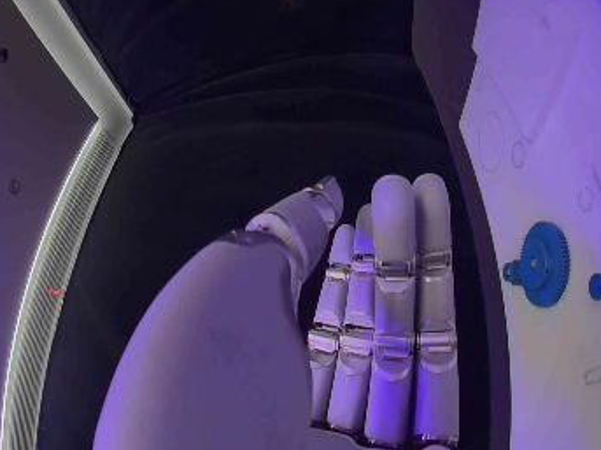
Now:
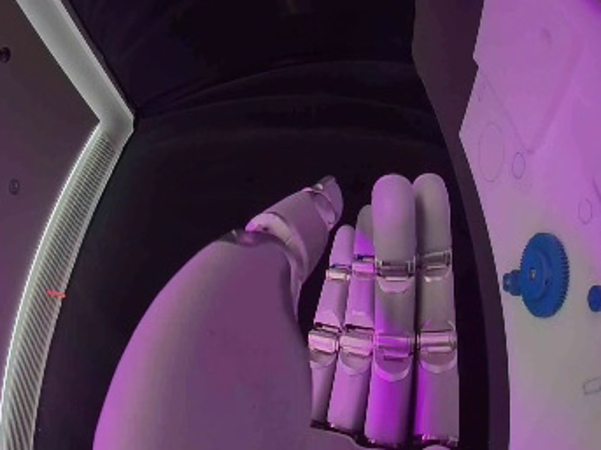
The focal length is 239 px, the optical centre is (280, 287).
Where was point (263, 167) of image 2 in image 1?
[262, 161]
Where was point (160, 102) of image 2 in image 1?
[158, 98]
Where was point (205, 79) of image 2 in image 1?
[204, 75]
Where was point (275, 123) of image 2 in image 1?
[274, 117]
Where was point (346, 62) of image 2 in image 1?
[344, 54]
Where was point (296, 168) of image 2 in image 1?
[296, 162]
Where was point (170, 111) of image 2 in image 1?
[169, 107]
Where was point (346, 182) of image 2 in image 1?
[345, 176]
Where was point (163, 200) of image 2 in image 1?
[163, 196]
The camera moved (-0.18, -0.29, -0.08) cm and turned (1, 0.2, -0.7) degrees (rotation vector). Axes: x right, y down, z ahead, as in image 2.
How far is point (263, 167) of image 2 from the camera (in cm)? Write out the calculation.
Match in image 1: (262, 161)
Lens distortion: too large to triangulate
Depth ≈ 74.7 cm
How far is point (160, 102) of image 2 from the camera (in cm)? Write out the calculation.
Match in image 1: (158, 98)
Lens distortion: too large to triangulate
Depth ≈ 119.6 cm
